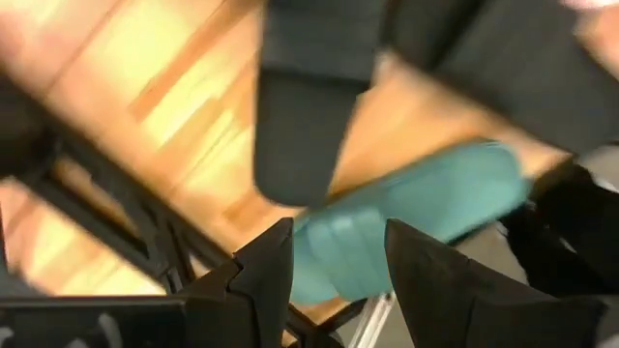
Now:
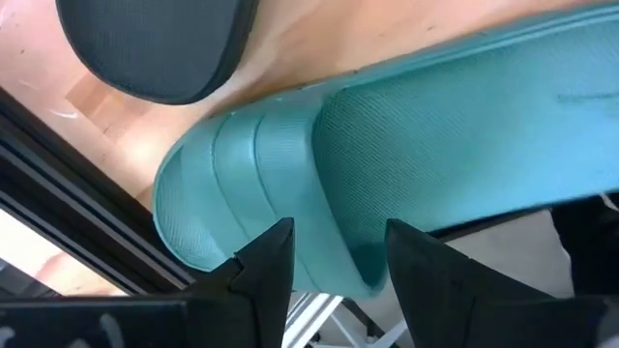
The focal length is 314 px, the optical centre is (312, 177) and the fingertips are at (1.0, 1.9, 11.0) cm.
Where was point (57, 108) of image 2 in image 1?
[214, 220]
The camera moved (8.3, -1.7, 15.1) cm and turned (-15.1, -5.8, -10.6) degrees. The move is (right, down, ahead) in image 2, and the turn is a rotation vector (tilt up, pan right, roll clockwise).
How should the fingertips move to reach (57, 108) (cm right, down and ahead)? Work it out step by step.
In image 1: (214, 220)
Lens distortion: small
With the camera's turn undone = (214, 220) rotated by (15.1, 5.8, 10.6) degrees = (249, 122)
Shift in x = 249 - 57 = 192 px
Pixels from centre = 249 - 312 = -63 px
Depth = (focal length · move right - pixels from centre · move ahead) / shift = (314 · 8.3 - (-63) · 15.1) / 192 = (2606.2 - (-951.3)) / 192 = 3557.5 / 192 = 18.5 cm
Right of the camera ≈ -15.2 cm
Down from the camera ≈ -4.1 cm
From the fingertips = (right, down, depth) - fingertips = (-15.2, -4.1, 18.5) - (1.0, 1.9, 11.0) = (-16.2, -6.0, 7.5) cm
Would closing now pinch that exact spot? no
